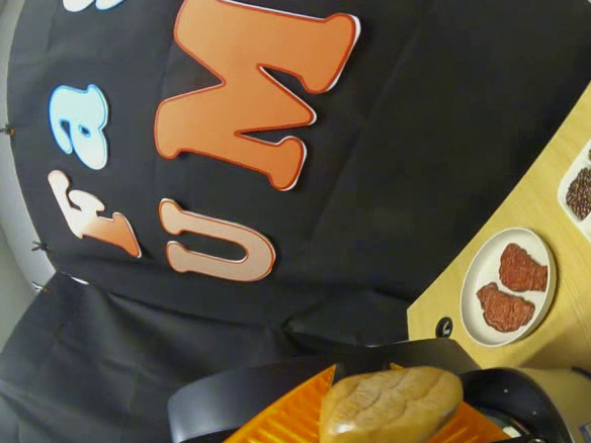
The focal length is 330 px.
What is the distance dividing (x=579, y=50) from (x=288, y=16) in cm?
48.5

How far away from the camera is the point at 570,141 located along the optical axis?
0.367 metres

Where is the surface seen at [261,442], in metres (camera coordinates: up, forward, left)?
(-0.080, 0.081, 0.016)

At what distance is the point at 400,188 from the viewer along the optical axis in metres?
0.576

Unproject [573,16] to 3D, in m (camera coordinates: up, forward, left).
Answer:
(0.388, 0.258, -0.415)

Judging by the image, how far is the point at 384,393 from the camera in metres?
0.081

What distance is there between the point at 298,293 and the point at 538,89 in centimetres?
77.0

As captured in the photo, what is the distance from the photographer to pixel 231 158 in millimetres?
591

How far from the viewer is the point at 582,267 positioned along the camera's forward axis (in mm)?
291

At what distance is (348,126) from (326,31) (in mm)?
187

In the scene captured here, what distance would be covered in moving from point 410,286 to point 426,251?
14.5 cm

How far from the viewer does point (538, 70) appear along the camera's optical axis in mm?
353

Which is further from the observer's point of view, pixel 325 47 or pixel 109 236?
pixel 109 236

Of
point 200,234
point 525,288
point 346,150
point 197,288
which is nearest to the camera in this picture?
point 525,288

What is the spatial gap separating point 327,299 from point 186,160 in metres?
0.522

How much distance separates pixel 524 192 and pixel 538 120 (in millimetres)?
154

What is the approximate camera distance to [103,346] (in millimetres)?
842

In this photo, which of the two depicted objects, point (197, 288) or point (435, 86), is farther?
point (197, 288)

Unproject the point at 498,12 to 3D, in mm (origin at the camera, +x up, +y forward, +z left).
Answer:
(366, 312, -281)

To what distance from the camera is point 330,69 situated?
17.71 inches

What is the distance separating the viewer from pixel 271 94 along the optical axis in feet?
1.625

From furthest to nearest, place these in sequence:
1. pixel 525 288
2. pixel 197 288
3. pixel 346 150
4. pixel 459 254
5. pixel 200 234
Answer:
pixel 197 288 > pixel 200 234 > pixel 459 254 > pixel 346 150 > pixel 525 288

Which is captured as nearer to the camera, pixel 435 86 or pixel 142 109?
pixel 435 86
